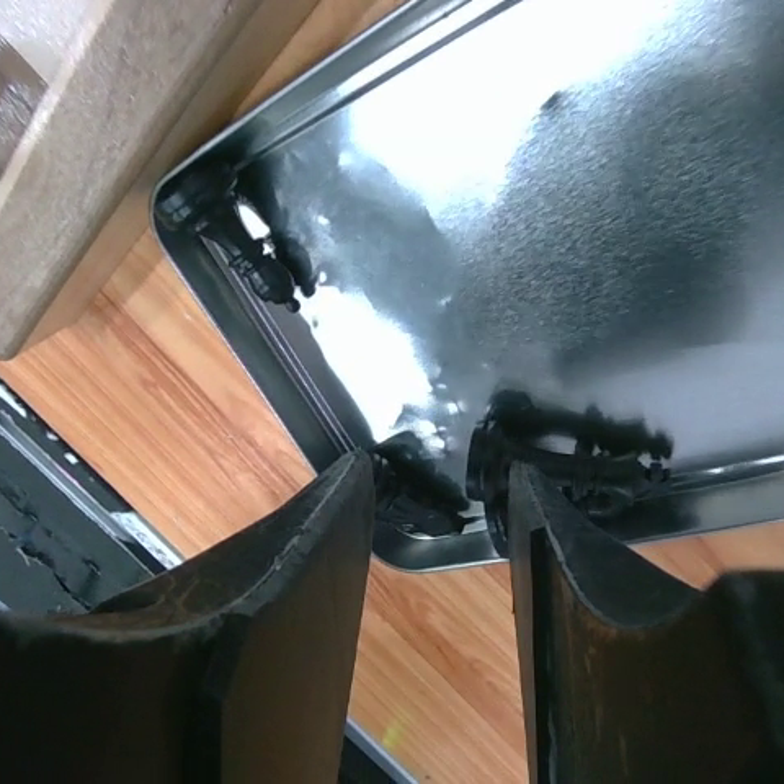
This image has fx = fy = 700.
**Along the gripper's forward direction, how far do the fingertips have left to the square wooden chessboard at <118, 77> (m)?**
About 0.044 meters.

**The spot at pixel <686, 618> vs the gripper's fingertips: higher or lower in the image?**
Lower.

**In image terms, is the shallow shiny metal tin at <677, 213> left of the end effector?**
No.

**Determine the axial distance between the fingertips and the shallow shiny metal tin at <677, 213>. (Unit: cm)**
About 3.0 centimeters.

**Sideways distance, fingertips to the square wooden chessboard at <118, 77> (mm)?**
Left by 58 millimeters.

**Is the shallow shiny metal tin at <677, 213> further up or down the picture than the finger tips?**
Up.

